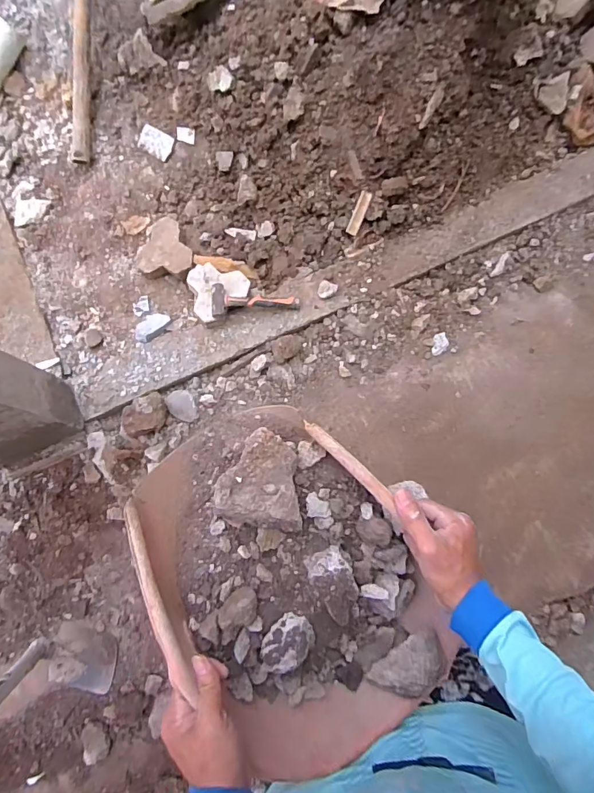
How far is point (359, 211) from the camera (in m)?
1.454
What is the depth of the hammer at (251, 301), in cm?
143.3
